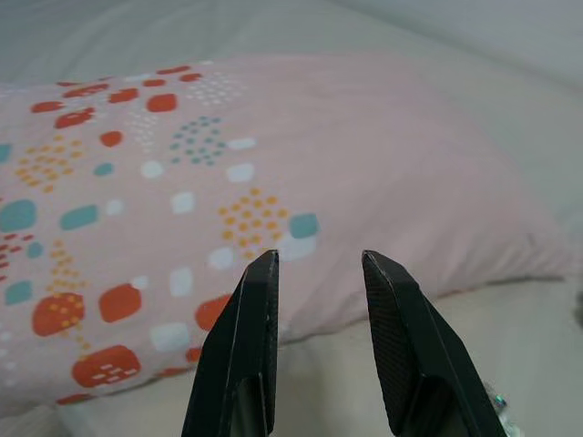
[request] In this picture, how far from the camera is the spotted pillow at (x=273, y=154), in millimetres?
[reply] About 331 mm from the camera.
[request] Checking: how far is the spotted pillow at (x=273, y=154) from pixel (x=131, y=330), in millimetres?
[reply] My estimate is 182 mm.
[request] Pixel (x=383, y=378) further away than pixel (x=98, y=82)? Reply YES or NO.
[reply] NO
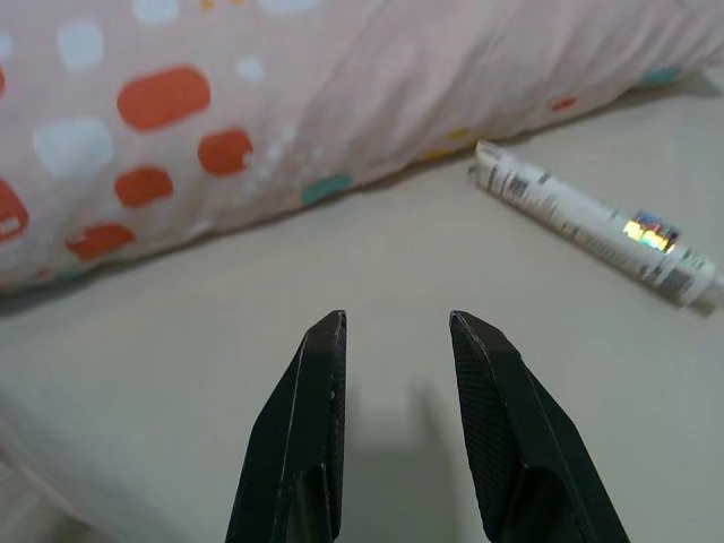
[request] In this picture, how far from the camera is the small white tube at (x=594, y=226), in millimetres?
[reply] About 233 mm from the camera.
[request] Checking: how far is pixel (x=620, y=75) from the small white tube at (x=594, y=226), in millimetres?
[reply] My estimate is 116 mm.
[request] Pixel (x=541, y=518) further away than pixel (x=346, y=156)? Reply YES or NO.
[reply] NO
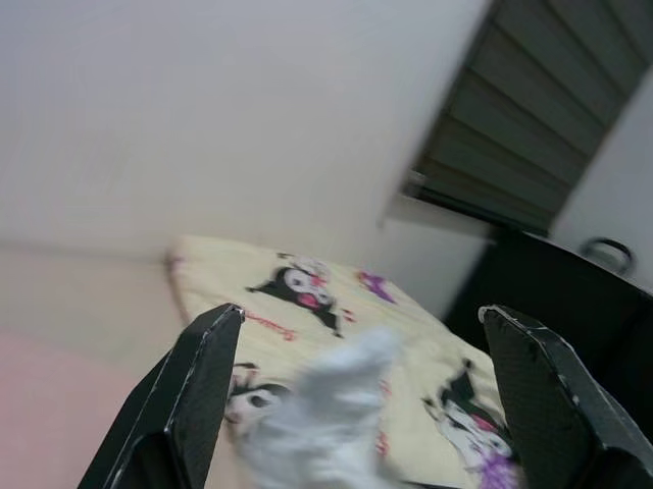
[request] In this picture, how far from the camera is pixel (x=441, y=464), in millimetres?
[reply] About 564 mm from the camera.
[request] Checking: how far is pixel (x=142, y=455) from pixel (x=441, y=464), in millimetres?
[reply] My estimate is 596 mm.
[request] Pixel (x=496, y=18) further away than pixel (x=470, y=382)? Reply YES or NO.
[reply] YES
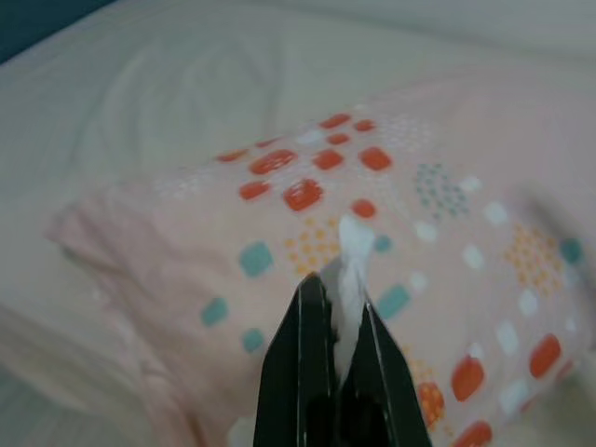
[request] In this picture, how far from the camera is pixel (x=204, y=101), in millimetres?
[reply] About 635 mm from the camera.
[request] Checking: how far is pixel (x=250, y=123) from pixel (x=411, y=172), in millimetres?
[reply] My estimate is 328 mm.
[request] Pixel (x=525, y=290) further away than pixel (x=63, y=234)? Reply YES or NO.
[reply] NO
